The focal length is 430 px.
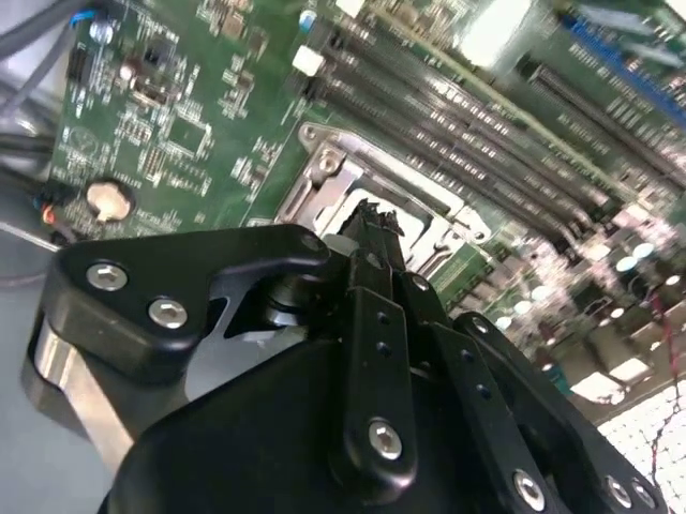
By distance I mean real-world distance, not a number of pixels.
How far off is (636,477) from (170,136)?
19.3 centimetres

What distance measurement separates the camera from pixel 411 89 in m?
0.165

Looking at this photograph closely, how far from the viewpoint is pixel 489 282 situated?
0.219 meters

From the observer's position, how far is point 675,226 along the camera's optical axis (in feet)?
0.644

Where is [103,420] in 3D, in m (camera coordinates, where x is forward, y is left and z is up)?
(0.064, 0.036, -0.025)

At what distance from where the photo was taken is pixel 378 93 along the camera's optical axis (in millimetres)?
167

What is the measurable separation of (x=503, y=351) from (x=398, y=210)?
0.096 m

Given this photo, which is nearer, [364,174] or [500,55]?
[500,55]

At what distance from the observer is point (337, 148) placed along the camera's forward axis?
179 millimetres

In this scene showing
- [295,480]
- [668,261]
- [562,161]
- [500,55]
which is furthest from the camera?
[668,261]

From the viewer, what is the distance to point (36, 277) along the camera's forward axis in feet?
0.645

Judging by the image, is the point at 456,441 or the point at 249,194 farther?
the point at 249,194

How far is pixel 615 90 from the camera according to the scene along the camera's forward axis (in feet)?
0.534

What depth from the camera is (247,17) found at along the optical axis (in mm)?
156

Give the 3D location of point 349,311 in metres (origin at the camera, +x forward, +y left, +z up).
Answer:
(0.093, -0.002, -0.012)

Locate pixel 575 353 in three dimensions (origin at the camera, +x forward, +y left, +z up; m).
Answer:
(0.235, -0.130, -0.055)

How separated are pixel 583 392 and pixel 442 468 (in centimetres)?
19.6

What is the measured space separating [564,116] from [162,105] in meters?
0.159

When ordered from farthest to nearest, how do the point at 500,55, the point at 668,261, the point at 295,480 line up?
the point at 668,261 → the point at 500,55 → the point at 295,480

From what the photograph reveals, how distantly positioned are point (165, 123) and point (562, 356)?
0.787ft

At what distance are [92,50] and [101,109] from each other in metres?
0.024

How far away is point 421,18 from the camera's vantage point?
152 millimetres
